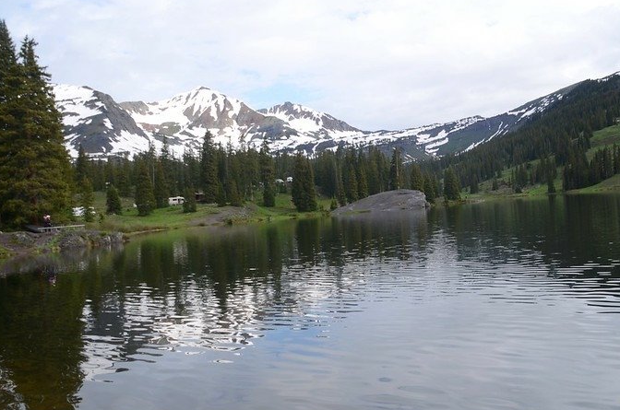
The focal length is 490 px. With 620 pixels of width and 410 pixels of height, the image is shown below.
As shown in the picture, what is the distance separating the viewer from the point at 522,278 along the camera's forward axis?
2681 centimetres

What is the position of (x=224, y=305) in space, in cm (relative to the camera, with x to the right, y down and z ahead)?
(-422, 499, 2405)

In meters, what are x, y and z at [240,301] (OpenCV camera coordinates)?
(-3.55, 4.96, 24.82)

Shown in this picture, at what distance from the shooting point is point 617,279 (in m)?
24.4

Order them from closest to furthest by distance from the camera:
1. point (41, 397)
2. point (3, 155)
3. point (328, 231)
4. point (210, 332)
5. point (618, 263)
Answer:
point (41, 397), point (210, 332), point (618, 263), point (3, 155), point (328, 231)

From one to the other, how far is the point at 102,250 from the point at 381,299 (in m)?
45.7

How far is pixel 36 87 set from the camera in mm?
61458

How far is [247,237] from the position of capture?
228 feet

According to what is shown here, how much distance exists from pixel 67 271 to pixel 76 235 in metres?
24.2

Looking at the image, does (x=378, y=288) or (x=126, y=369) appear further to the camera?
(x=378, y=288)

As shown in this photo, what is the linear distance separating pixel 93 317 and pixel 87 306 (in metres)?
3.11

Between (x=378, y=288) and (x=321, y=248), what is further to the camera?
(x=321, y=248)

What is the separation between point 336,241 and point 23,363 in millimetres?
42249

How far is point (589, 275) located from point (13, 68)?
6425cm

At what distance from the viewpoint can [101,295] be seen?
92.7ft

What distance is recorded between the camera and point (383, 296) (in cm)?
2468

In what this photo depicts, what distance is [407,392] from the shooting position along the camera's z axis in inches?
480

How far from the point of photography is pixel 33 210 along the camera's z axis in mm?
57733

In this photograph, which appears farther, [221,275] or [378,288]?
[221,275]

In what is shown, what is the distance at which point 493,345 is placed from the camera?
15.7m

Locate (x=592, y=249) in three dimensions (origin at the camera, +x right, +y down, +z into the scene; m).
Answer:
(20.50, 3.22, 34.92)

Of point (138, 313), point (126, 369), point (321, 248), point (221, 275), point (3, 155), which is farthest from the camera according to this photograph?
point (3, 155)

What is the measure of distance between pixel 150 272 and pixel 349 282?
55.9ft
